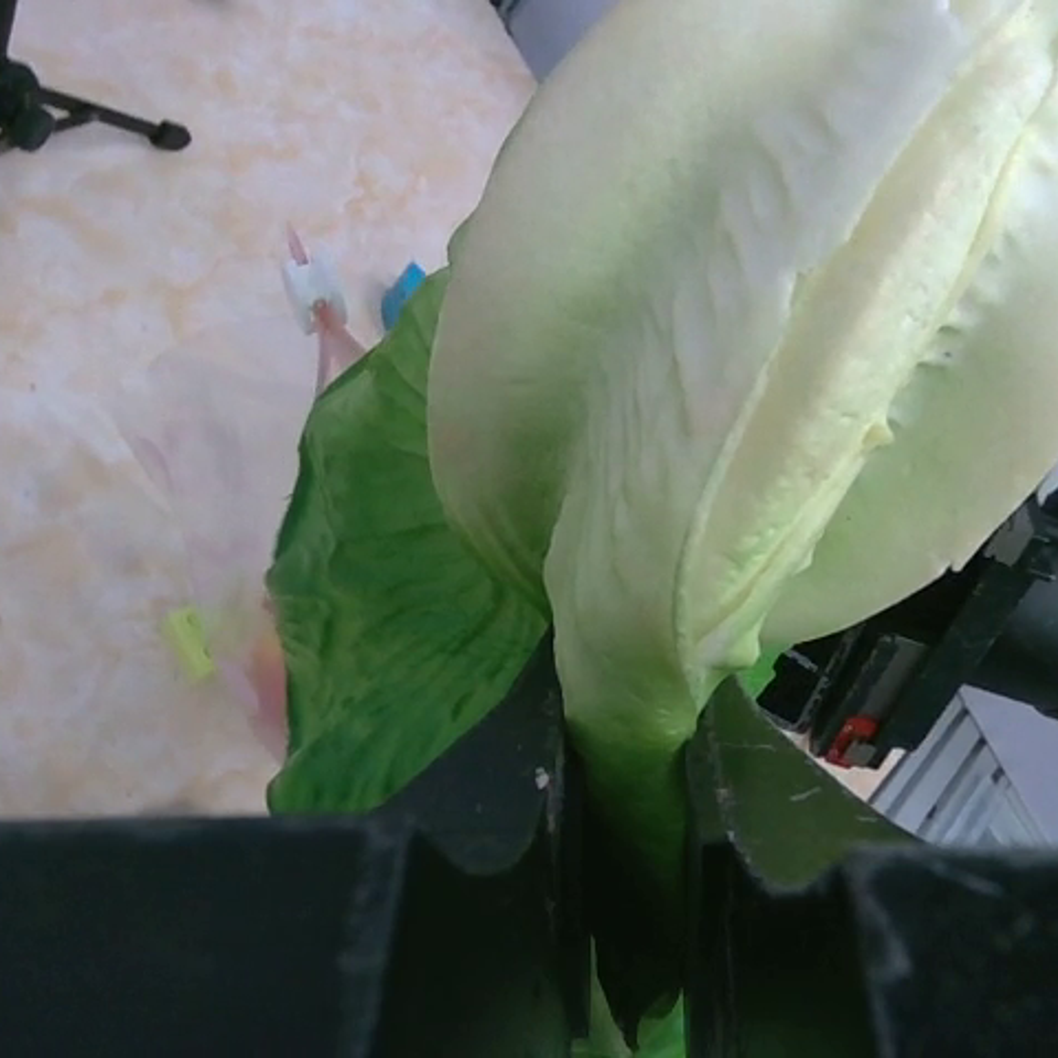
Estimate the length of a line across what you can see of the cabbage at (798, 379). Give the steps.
True span ≈ 7.0 cm
Opposite edges: (511, 135), (983, 536)
Span in the image = √((983 − 511)² + (536 − 135)²) = 619 px
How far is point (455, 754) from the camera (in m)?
0.09
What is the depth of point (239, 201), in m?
0.55
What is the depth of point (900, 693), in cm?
23.0
